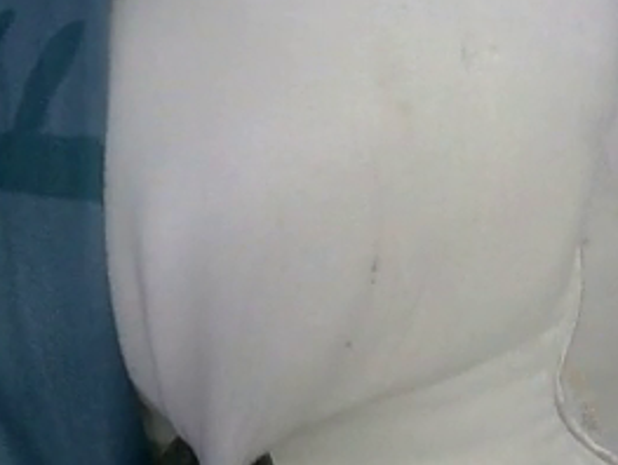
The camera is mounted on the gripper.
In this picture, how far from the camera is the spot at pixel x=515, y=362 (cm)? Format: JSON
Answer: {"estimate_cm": 19.9}
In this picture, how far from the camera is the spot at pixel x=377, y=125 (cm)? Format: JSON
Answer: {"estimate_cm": 17.0}
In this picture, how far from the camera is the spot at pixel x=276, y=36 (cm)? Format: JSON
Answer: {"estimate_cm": 16.9}
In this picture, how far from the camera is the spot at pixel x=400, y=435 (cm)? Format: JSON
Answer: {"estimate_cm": 17.9}
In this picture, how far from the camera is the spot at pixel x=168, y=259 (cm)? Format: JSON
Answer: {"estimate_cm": 14.8}
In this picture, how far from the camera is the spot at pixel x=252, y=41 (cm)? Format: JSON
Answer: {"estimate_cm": 16.8}
